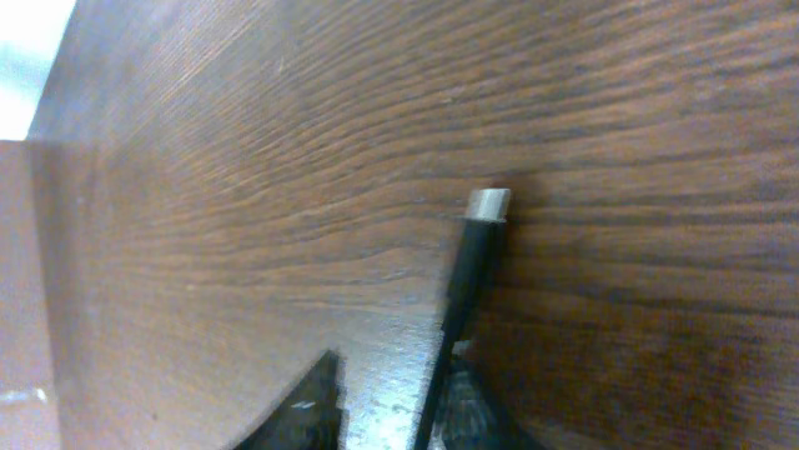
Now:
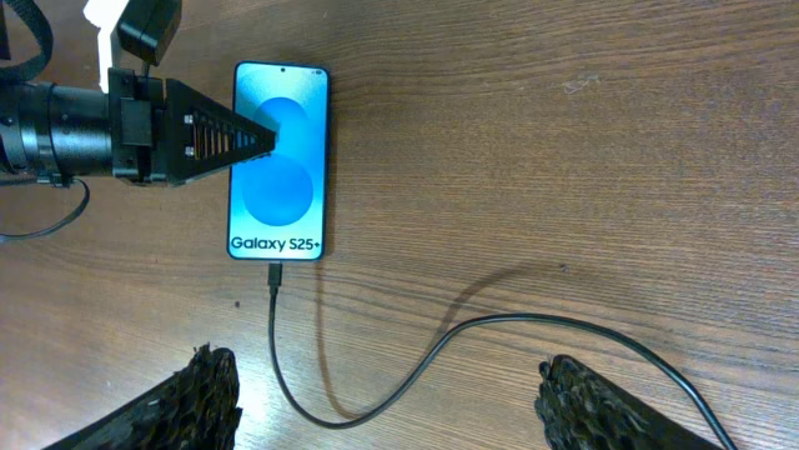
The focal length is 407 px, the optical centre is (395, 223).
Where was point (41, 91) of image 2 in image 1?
moved
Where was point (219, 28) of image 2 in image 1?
[162, 125]
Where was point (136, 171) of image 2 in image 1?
moved
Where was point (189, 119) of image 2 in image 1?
moved
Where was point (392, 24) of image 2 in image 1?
[451, 46]
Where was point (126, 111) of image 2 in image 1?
out of view
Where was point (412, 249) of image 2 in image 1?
out of view
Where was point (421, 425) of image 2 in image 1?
out of view
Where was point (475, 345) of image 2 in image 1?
out of view
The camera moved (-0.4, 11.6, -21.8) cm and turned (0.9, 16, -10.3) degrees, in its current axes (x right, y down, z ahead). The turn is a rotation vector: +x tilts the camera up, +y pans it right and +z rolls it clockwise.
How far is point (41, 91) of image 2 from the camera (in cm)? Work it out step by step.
Same point in image 1: it moved, so can't triangulate
Estimated depth ≈ 23.4 cm
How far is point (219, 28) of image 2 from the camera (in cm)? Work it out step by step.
Same point in image 1: (162, 125)
Lens distortion: small
Without the rotation = (162, 125) rotated by (-0.9, -16, 10.3) degrees = (8, 49)
Disparity in x = 8 - 219 = -211 px
Pixels from centre = 8 - 395 = -387 px
Depth = (focal length × move right - pixels from centre × move ahead) / disparity = (407 × (-0.4) - (-387) × (-21.8)) / (-211) = (-162.8 - 8436.6) / (-211) = -8599.4 / (-211) = 40.8 cm
